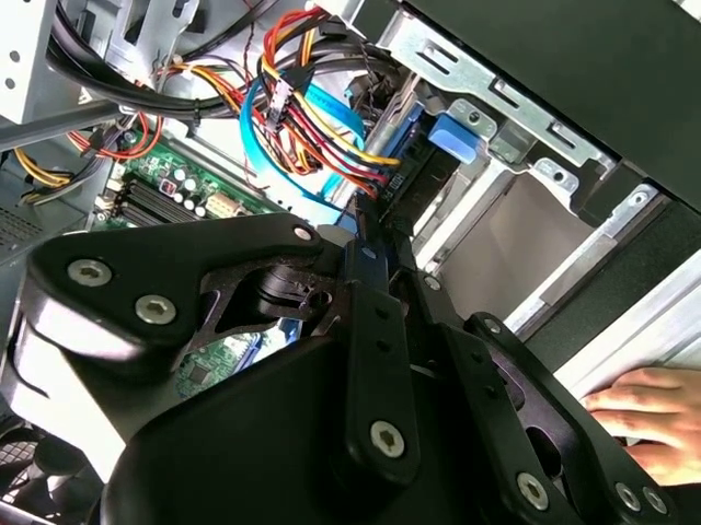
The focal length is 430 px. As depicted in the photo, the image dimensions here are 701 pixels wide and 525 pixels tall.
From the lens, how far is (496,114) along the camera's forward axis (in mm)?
143

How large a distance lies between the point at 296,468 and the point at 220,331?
0.170 feet

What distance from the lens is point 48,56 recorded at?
0.18 metres

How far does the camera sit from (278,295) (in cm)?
11.1

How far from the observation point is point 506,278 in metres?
0.23

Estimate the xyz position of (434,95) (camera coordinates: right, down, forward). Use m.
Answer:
(0.029, -0.057, 0.148)

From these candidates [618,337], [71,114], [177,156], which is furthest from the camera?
[618,337]

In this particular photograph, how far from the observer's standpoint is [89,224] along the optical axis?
1.140ft

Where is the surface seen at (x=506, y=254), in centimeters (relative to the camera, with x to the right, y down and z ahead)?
(8.9, -0.3, 24.6)

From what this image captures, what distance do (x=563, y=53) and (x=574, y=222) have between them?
0.08 meters

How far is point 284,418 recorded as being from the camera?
0.07 m

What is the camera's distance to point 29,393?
0.249ft

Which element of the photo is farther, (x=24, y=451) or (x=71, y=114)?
(x=24, y=451)

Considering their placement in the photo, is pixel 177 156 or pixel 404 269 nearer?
pixel 404 269

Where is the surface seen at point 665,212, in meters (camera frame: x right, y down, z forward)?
(0.100, -0.015, 0.136)

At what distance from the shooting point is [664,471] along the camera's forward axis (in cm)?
34.4

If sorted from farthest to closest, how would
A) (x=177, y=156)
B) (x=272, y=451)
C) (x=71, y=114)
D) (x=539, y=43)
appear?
(x=177, y=156)
(x=71, y=114)
(x=539, y=43)
(x=272, y=451)

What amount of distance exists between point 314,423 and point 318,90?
0.511ft

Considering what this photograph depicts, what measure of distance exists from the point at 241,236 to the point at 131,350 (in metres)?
0.04

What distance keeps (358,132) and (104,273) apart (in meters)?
0.16

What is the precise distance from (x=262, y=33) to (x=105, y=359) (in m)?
0.27

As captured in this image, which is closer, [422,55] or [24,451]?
[422,55]

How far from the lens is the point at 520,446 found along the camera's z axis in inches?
3.01
